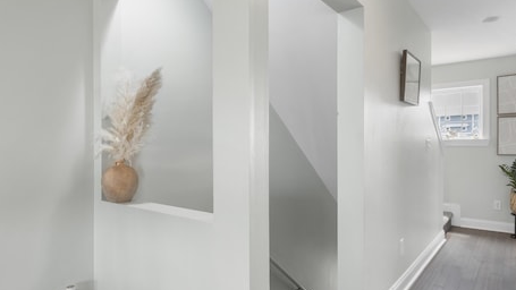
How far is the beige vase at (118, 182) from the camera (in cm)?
172.9
